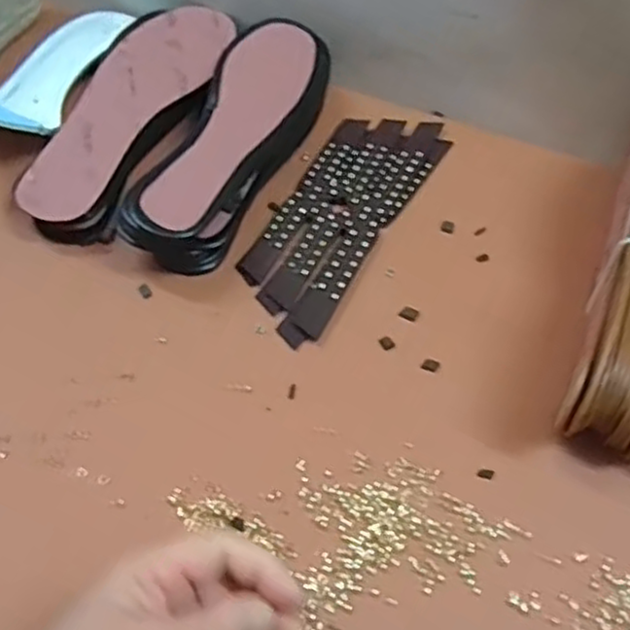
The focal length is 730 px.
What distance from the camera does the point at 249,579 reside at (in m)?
0.286

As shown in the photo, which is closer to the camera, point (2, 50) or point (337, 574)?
point (337, 574)

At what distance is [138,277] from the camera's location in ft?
1.591

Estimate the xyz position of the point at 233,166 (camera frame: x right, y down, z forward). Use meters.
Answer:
(-0.054, -0.096, 0.484)

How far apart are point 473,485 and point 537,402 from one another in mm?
70

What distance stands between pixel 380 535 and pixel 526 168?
314 millimetres

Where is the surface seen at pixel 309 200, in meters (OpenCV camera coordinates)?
(-0.005, -0.079, 0.523)

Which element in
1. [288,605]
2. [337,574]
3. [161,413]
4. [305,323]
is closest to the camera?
[288,605]

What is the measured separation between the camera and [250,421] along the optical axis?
42.8 cm

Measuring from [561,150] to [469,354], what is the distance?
0.205m

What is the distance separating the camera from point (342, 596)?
37.3 centimetres

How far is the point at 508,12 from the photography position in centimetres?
52.9

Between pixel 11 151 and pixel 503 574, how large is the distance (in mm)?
445

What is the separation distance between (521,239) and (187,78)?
274 millimetres

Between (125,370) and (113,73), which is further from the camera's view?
(113,73)

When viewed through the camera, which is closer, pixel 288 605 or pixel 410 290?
pixel 288 605

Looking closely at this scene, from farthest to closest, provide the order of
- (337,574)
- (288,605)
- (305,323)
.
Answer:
(305,323) → (337,574) → (288,605)

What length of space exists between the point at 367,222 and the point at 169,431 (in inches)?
7.97

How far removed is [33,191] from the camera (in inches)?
19.10

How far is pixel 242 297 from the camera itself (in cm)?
47.9

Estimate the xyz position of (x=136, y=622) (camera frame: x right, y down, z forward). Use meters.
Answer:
(-0.067, 0.114, 0.262)

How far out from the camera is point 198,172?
47.7 centimetres

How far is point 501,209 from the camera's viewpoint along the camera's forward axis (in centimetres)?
54.5
